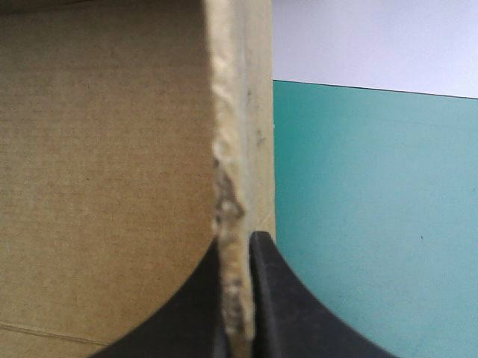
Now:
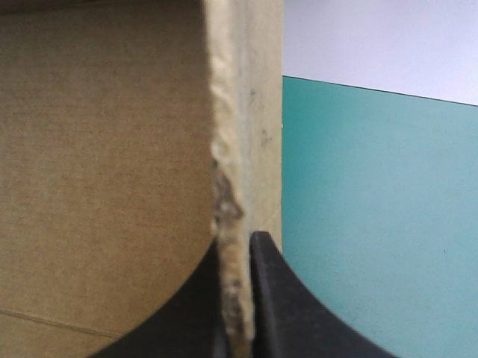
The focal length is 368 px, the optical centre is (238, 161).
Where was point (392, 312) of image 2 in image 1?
[373, 299]
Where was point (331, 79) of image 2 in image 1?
[313, 81]
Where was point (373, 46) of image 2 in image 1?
[351, 47]
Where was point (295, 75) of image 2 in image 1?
[278, 79]
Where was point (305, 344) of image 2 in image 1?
on the gripper
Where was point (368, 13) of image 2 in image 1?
[346, 16]
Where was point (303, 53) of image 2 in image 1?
[285, 57]
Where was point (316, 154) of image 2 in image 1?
[299, 153]
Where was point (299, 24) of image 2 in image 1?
[281, 31]
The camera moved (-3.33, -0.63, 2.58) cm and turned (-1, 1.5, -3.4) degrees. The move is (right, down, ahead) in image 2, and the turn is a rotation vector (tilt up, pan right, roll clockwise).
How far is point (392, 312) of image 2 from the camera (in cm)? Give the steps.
In image 1: (373, 299)
Lens distortion: small
Corrected for the turn = (373, 299) rotated by (1, -1.5, 3.4) degrees = (353, 298)
Parallax in x = 353 - 392 = -39 px
Pixels from centre = 353 - 238 = 115 px
Depth = (focal length * move right - pixels from centre * move ahead) / parallax = (368 * (-3.33) - 115 * 2.58) / (-39) = (-1225.44 - 296.7) / (-39) = -1522.14 / (-39) = 39.0 cm
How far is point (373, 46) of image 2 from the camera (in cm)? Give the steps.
In image 1: (351, 47)
Lens distortion: small
Corrected for the turn = (351, 47) rotated by (1, -1.5, 3.4) degrees = (348, 47)
Parallax in x = 348 - 373 = -25 px
Pixels from centre = 348 - 238 = 110 px
Depth = (focal length * move right - pixels from centre * move ahead) / parallax = (368 * (-3.33) - 110 * 2.58) / (-25) = (-1225.44 - 283.8) / (-25) = -1509.24 / (-25) = 60.4 cm
